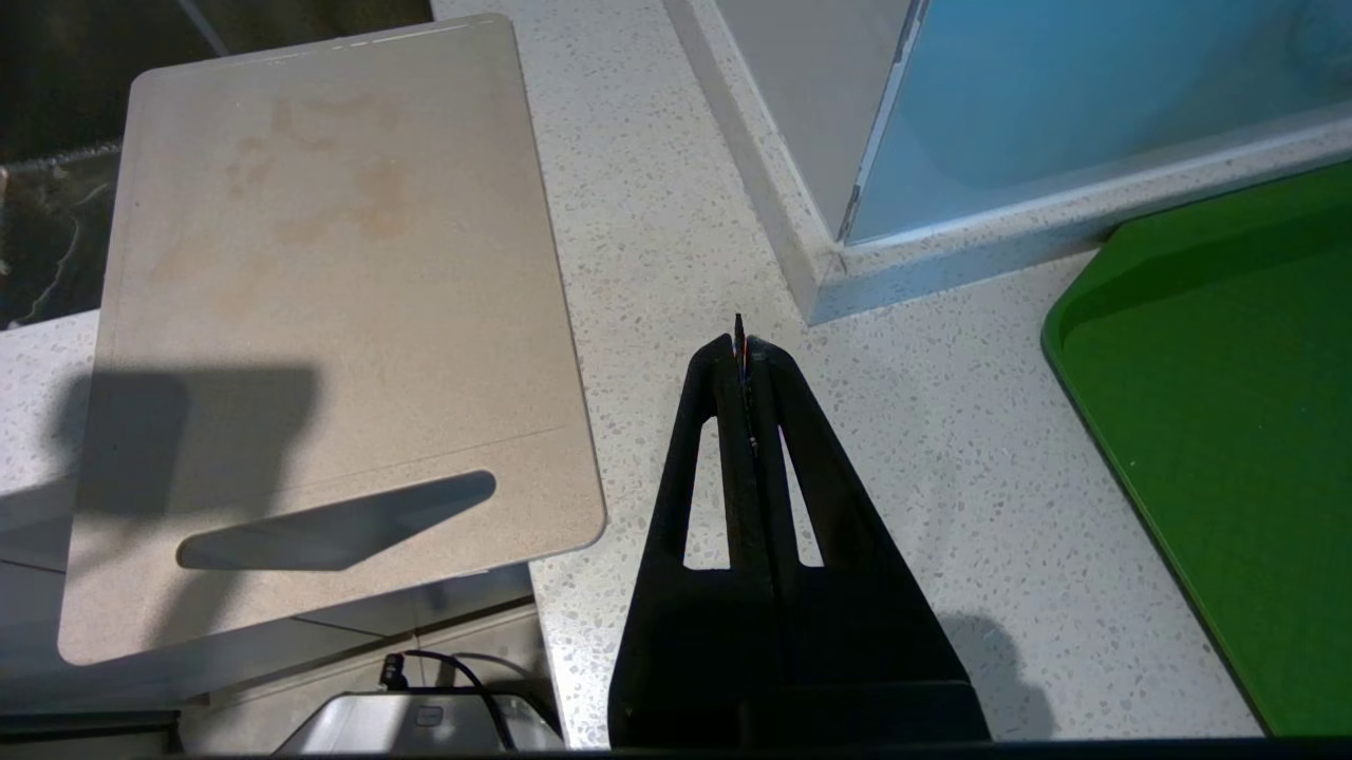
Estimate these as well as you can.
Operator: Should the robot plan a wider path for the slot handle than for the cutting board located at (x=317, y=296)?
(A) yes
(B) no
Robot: (B) no
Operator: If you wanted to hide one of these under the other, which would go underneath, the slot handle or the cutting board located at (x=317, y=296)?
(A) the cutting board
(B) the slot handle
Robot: (B) the slot handle
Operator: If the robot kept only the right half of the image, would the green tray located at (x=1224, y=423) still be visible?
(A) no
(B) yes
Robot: (B) yes
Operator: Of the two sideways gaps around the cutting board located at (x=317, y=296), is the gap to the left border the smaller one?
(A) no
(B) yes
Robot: (B) yes
